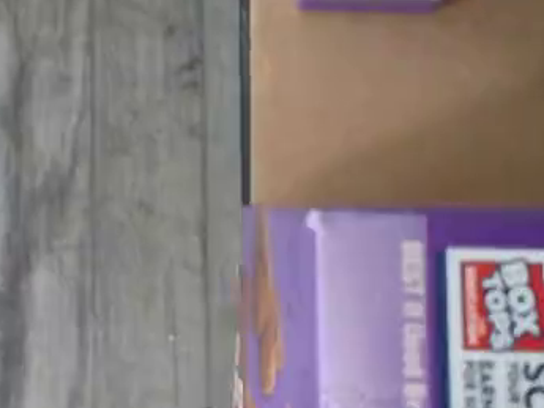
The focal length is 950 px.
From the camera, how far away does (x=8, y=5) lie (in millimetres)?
392

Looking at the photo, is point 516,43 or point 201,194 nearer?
point 516,43

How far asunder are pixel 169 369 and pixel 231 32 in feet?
0.475

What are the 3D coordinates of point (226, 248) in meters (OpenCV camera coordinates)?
(-0.019, 0.019, 0.402)

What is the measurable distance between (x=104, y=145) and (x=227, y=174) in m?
0.053

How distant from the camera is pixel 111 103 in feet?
1.302

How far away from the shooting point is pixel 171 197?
0.399 meters

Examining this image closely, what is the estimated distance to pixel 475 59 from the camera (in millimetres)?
339

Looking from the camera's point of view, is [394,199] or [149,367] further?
[149,367]

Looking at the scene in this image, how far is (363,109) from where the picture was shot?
33.7cm

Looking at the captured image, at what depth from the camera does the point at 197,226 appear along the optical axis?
400mm

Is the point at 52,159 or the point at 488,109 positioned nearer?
the point at 488,109

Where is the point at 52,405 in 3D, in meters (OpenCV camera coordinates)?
(-0.091, 0.084, 0.393)

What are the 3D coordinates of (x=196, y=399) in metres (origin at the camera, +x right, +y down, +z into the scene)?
(-0.032, 0.082, 0.399)

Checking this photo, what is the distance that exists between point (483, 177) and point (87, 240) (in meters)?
0.163

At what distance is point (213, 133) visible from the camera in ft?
1.317

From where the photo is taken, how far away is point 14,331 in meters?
0.391

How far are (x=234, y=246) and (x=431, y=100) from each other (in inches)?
4.35

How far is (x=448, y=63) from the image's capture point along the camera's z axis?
339 millimetres

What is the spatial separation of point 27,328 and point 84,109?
94mm

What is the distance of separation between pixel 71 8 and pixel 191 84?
0.060 metres
